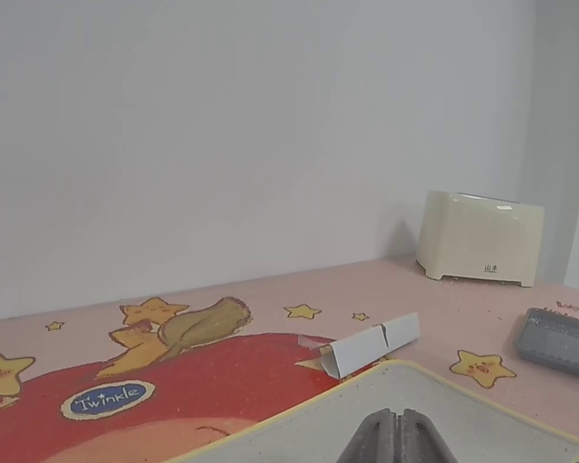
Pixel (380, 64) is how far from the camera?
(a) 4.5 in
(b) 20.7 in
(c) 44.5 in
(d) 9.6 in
b
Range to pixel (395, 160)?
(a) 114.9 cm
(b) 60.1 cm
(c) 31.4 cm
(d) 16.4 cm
b
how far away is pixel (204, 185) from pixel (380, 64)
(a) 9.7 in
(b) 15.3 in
b
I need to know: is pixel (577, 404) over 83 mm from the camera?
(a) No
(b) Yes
b
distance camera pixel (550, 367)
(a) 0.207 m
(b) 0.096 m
a
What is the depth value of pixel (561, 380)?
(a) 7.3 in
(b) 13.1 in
a
